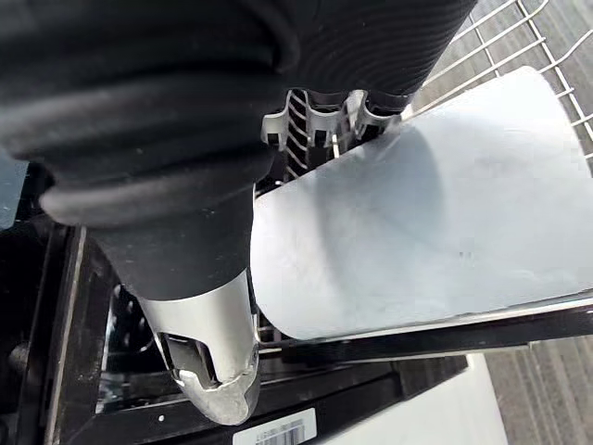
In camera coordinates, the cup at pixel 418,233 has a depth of 10.1 cm.
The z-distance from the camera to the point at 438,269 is 9.9 cm.
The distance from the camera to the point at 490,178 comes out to 9.0 cm.
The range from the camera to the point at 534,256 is 8.8 cm.
